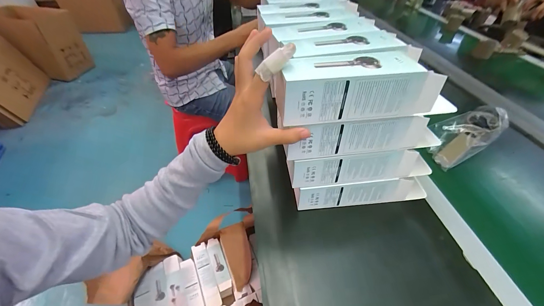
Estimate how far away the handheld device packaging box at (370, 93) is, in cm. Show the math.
Endpoints: (275, 94), (447, 78)
Actual span ~ 21.2 cm
Apparent span = sqrt((447 - 275)**2 + (94 - 78)**2) = 173 px
Focal length ~ 240 px
Depth = focal length * actual span / apparent span = 240 * 21.2 / 173 = 29.4 cm
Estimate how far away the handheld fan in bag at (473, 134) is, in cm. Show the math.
Endpoints: (429, 152), (507, 113)
Actual span ~ 18.6 cm
Apparent span = sqrt((507 - 429)**2 + (152 - 113)**2) = 87 px
Depth = focal length * actual span / apparent span = 240 * 18.6 / 87 = 51.3 cm
